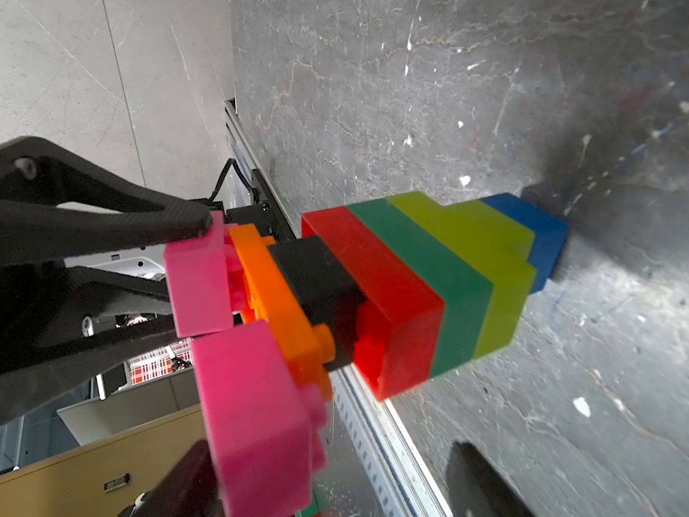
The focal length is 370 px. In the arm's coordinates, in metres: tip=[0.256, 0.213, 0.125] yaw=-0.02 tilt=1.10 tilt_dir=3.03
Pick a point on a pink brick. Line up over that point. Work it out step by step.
Pink brick: pixel (264, 418)
Going straight down, the gripper lands at: (341, 458)
Offset right in the image ~ -0.008 m
Offset up in the image ~ 0.013 m
Image right, in the arm's axes = (cos(yaw), sin(yaw)) = (cos(-0.02), sin(-0.02)) = (1.000, -0.020)
Image up, in the arm's axes = (-sin(yaw), cos(yaw)) = (0.020, 1.000)
Move = offset right * image right + offset up * image up = -0.008 * (1.000, -0.020) + 0.013 * (0.020, 1.000) = (-0.008, 0.013) m
Goal = tip + move = (0.256, 0.213) + (-0.008, 0.013) = (0.248, 0.226) m
Length of the move = sqrt((-0.008)**2 + 0.013**2) = 0.015 m
Lined up before the move (within 0.02 m)? 0.015 < 0.02, so yes
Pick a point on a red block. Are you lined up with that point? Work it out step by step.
Red block: pixel (397, 372)
Going straight down, the gripper lands at: (341, 458)
Offset right in the image ~ -0.022 m (measured parallel to the ground, though from here the point appears right of the landing spot)
Offset up in the image ~ -0.002 m
Image right, in the arm's axes = (cos(yaw), sin(yaw)) = (cos(-0.02), sin(-0.02)) = (1.000, -0.020)
Image up, in the arm's axes = (-sin(yaw), cos(yaw)) = (0.020, 1.000)
Move = offset right * image right + offset up * image up = -0.022 * (1.000, -0.020) + (-0.002) * (0.020, 1.000) = (-0.022, -0.002) m
Goal = tip + move = (0.256, 0.213) + (-0.022, -0.002) = (0.234, 0.211) m
Length of the move = sqrt((-0.022)**2 + (-0.002)**2) = 0.022 m
Lined up (within 0.02 m)? 0.022 >= 0.02, so no
